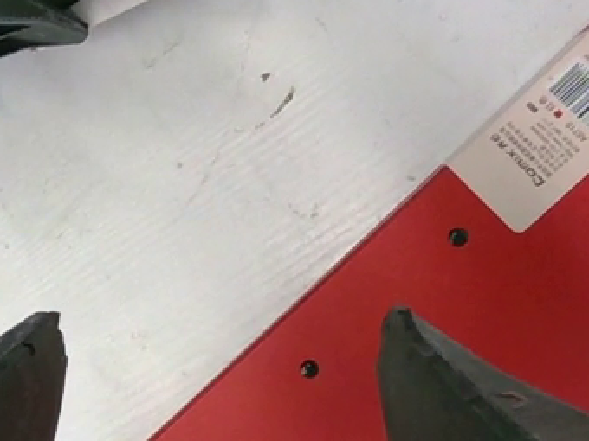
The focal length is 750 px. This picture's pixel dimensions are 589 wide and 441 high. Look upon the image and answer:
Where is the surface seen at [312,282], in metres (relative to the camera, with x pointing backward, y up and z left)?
(-0.354, -0.029, -0.008)

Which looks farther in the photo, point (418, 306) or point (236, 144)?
point (236, 144)

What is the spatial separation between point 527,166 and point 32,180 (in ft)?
0.803

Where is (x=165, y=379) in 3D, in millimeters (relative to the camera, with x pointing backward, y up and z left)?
(-363, -79, 64)

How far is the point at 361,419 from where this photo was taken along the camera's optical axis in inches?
12.94

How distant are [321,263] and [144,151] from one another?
10.7cm

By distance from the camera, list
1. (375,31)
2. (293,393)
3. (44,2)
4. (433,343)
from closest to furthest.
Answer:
1. (433,343)
2. (44,2)
3. (293,393)
4. (375,31)

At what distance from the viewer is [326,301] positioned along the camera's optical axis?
0.333 metres

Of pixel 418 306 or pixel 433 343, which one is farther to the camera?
pixel 418 306

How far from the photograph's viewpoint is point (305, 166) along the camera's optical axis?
36.0 cm

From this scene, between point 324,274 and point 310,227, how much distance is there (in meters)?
0.023

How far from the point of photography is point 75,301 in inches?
14.82

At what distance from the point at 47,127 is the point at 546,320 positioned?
0.261 metres

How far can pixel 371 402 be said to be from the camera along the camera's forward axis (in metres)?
0.328

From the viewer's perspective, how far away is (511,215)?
12.67 inches

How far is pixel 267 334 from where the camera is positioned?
337mm

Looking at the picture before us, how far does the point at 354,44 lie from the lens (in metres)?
0.360

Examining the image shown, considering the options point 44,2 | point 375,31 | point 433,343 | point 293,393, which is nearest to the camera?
point 433,343

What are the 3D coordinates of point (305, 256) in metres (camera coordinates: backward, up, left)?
(-0.356, -0.017, -0.005)

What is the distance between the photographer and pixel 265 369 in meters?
0.336

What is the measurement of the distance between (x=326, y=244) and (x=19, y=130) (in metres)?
0.177

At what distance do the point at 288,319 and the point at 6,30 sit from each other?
176mm

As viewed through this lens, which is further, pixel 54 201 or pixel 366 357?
pixel 54 201
